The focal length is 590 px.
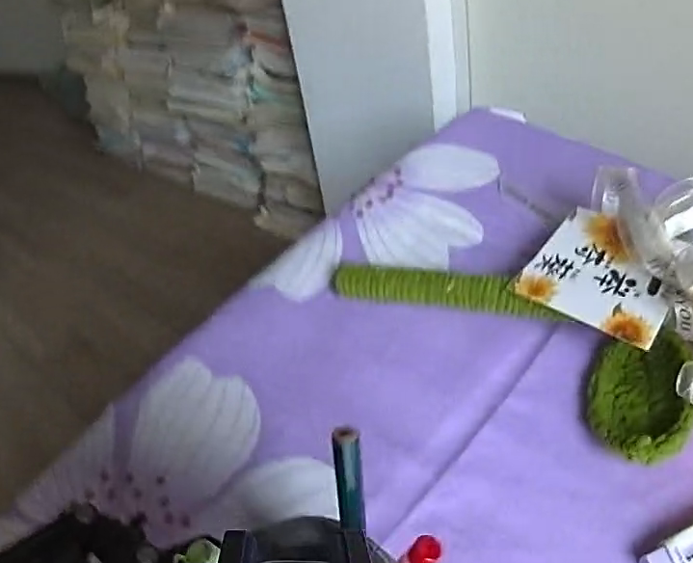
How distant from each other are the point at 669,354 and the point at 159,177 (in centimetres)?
143.2

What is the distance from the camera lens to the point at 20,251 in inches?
54.60

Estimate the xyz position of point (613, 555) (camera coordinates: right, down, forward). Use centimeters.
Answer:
(13.1, 12.4, 24.2)

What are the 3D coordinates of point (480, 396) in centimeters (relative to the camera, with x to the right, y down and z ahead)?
(7.4, 6.1, 31.6)

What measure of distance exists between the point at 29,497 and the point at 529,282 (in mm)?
317

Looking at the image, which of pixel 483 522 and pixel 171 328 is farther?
pixel 171 328

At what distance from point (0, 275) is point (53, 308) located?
0.263 m

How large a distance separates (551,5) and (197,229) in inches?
37.05

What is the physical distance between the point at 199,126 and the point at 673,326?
1161 mm

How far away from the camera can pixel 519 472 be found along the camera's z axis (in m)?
0.280

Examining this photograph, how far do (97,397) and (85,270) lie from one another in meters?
0.391

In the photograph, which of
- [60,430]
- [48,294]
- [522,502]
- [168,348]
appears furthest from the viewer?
[48,294]

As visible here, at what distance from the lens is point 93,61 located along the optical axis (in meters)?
1.393

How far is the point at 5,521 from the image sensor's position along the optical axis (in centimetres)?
28.3

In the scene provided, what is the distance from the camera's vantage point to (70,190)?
1.560m

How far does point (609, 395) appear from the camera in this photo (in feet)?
0.972

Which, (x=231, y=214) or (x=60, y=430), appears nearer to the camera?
(x=60, y=430)

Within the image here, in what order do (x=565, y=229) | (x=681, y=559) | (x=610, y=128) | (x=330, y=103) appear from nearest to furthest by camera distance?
(x=681, y=559)
(x=565, y=229)
(x=610, y=128)
(x=330, y=103)

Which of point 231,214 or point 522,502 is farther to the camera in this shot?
point 231,214

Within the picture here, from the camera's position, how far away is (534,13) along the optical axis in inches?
24.83

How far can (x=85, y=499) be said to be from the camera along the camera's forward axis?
29.1 cm

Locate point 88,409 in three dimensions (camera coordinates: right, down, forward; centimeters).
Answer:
(-47.1, 22.2, 99.4)

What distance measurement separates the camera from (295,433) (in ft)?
1.021
